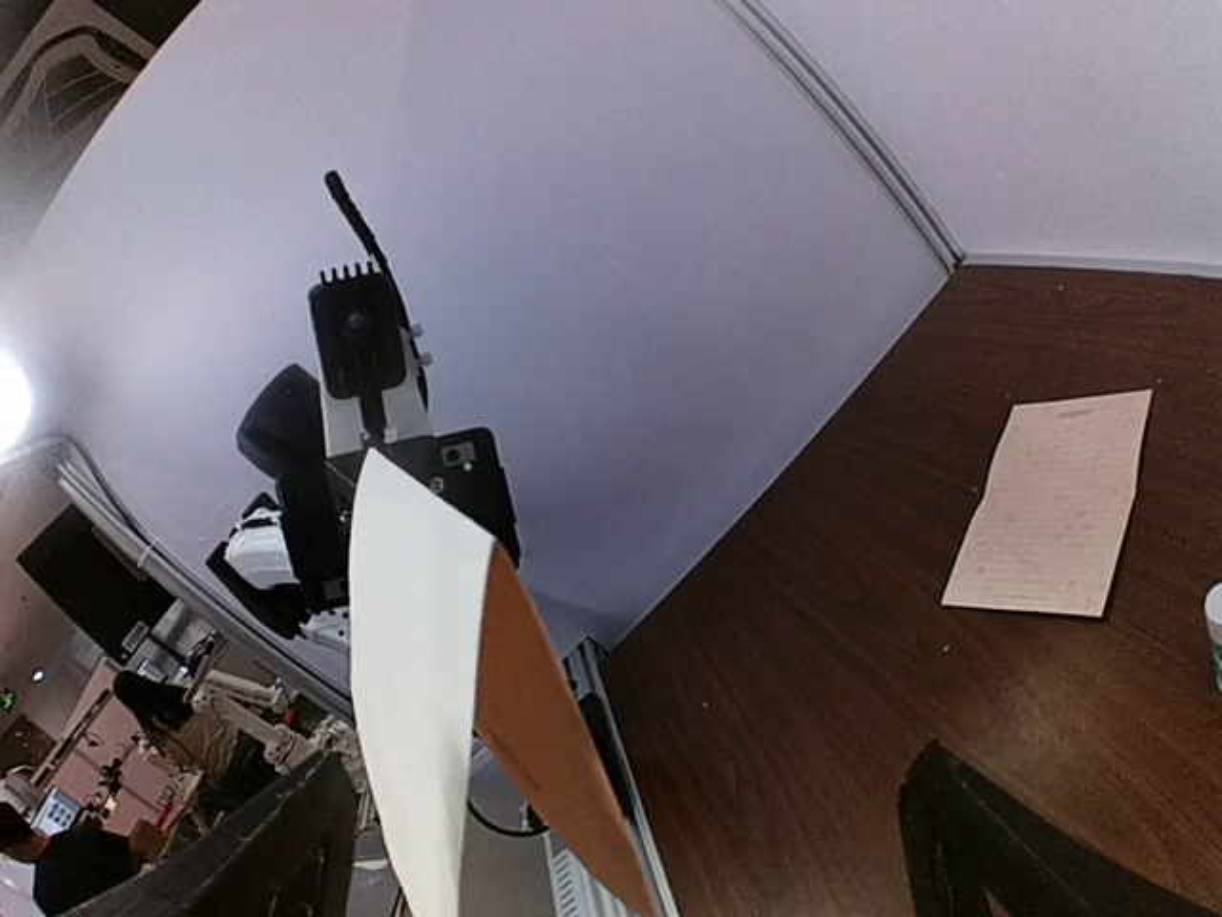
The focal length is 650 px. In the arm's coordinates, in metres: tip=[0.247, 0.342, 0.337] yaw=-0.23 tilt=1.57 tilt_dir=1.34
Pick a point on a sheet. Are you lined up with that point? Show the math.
Sheet: pixel (1045, 533)
Going straight down, the gripper lands: below the picture
Gap right in the picture ≈ 0.132 m
Gap up in the picture ≈ 0.289 m
Picture right, in the arm's axes = (cos(yaw), sin(yaw)) = (cos(-0.23), sin(-0.23)) = (0.974, -0.228)
Picture up, in the arm's axes = (-sin(yaw), cos(yaw)) = (0.228, 0.974)
Move = gap right · picture right + gap up · picture up = 0.132 · (0.974, -0.228) + 0.289 · (0.228, 0.974) = (0.194, 0.251) m
Goal = tip + move = (0.247, 0.342) + (0.194, 0.251) = (0.441, 0.593) m
Length of the move = √(0.194² + 0.251²) = 0.317 m
Lined up (within 0.02 m)? 0.317 ≥ 0.02, so no
